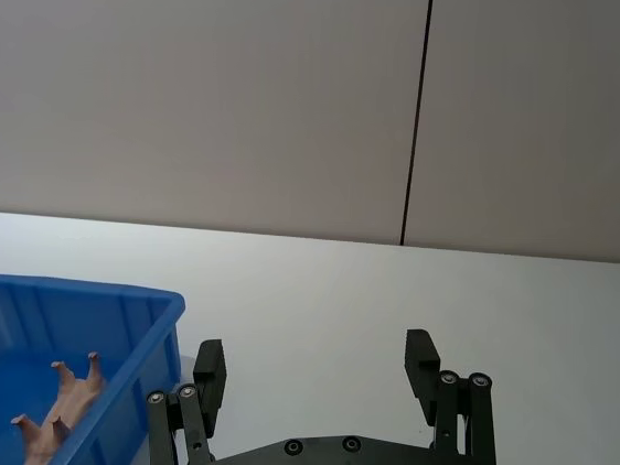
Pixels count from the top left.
Prompt: Give me the range from the camera to the point at (x=195, y=160).
Response: 0.554 m

Prompt: Depth estimate for the point at (x=193, y=44), please.
Response: 0.493 m

Prompt: Of the point at (x=447, y=185) and the point at (x=509, y=56), which has the smaller depth?
Response: the point at (x=509, y=56)

Prompt: Find the distance between the point at (x=489, y=191) and the camera.
Response: 0.517 m

Prompt: What distance is there between the point at (x=509, y=56) and the point at (x=489, y=191)?
Response: 0.149 m

